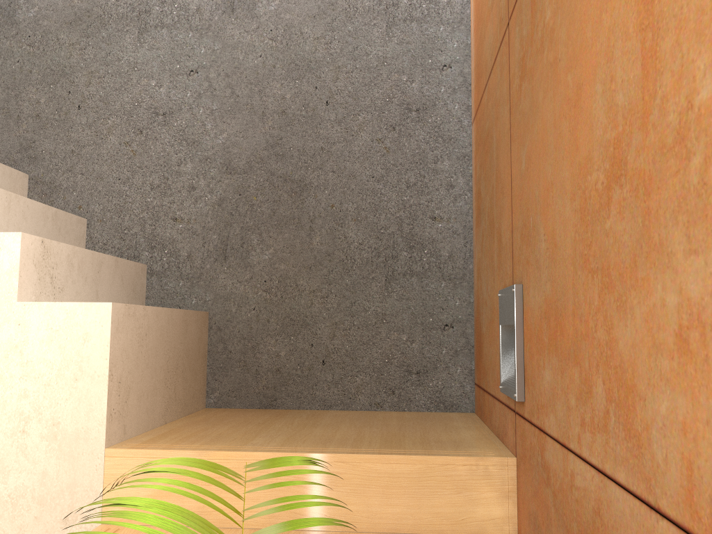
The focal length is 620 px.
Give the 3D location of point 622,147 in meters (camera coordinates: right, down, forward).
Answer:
(0.33, -0.15, 0.77)

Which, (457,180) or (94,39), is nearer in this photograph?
(457,180)

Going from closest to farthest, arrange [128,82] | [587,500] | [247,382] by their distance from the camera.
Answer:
[587,500] → [247,382] → [128,82]

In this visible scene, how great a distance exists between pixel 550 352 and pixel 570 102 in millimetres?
443

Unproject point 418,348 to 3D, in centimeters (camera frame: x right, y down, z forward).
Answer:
(23, 30, 228)

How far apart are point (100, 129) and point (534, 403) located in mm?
2005

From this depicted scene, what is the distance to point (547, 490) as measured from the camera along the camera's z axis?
3.77 feet

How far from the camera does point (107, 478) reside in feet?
4.96

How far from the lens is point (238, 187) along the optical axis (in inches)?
94.2

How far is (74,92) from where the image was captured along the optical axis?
2.48 meters

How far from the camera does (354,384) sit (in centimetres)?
228

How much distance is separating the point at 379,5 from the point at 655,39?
1.94 meters

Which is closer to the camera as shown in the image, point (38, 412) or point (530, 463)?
point (530, 463)

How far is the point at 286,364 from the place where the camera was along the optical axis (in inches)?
91.0

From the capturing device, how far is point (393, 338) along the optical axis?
229 cm

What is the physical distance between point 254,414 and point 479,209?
3.48 ft

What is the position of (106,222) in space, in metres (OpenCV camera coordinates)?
(-0.98, -0.18, 2.42)

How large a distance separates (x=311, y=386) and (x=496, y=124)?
115 centimetres

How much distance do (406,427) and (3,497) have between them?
1.10 m

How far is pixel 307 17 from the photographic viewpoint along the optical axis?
96.3 inches

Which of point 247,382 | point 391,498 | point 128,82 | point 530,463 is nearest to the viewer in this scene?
point 530,463

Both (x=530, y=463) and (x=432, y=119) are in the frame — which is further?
(x=432, y=119)

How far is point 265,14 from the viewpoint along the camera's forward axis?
8.07 feet
